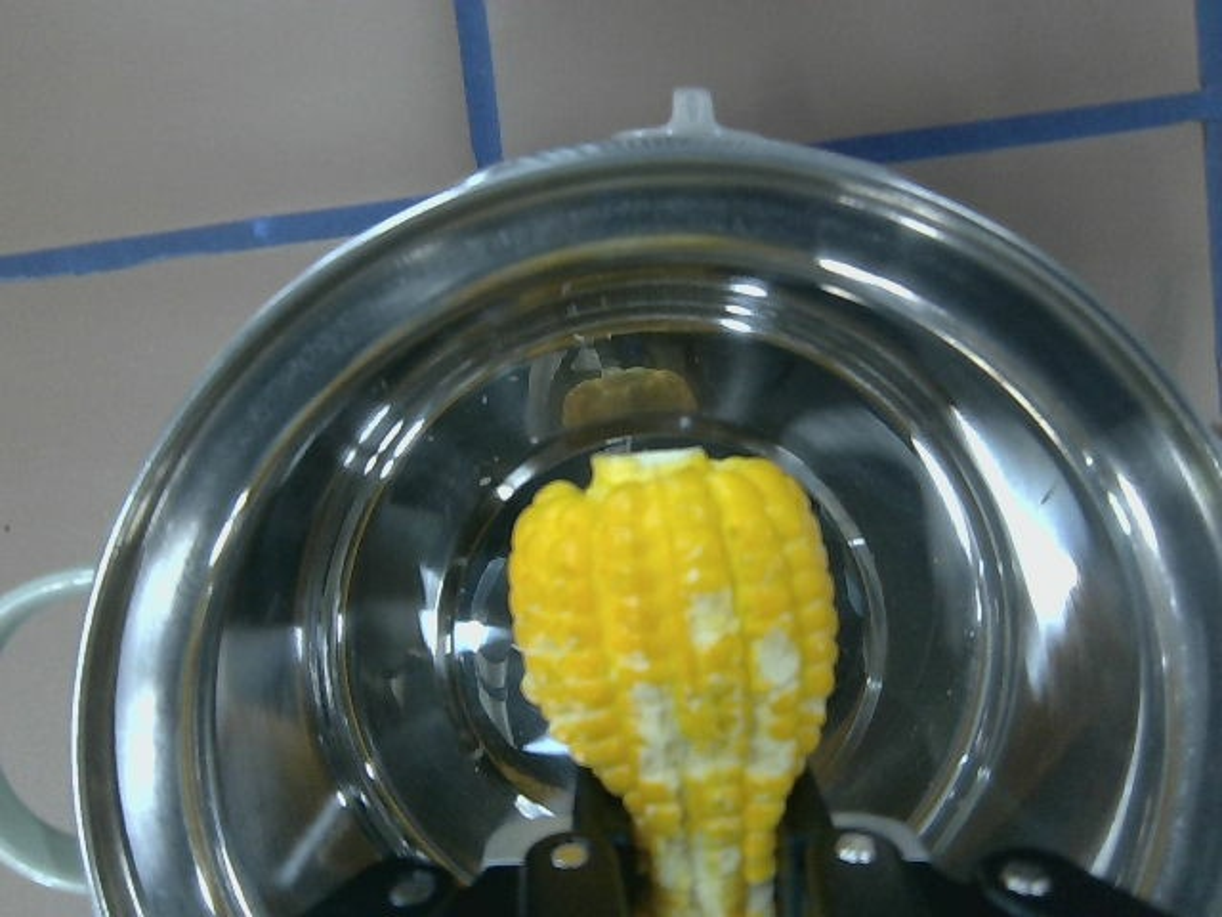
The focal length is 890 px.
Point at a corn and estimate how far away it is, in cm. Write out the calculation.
Location: (673, 583)
Opposite edges: (527, 694), (832, 676)
Size in the image = √((832 − 527)² + (694 − 676)²) = 306 px
True size ≈ 5.1 cm
Distance from the camera = focal length × true size / size in the image = 890 × 5.1 / 306 = 14.8 cm
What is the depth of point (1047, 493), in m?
0.202
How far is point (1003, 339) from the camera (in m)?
0.176
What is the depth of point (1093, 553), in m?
0.197
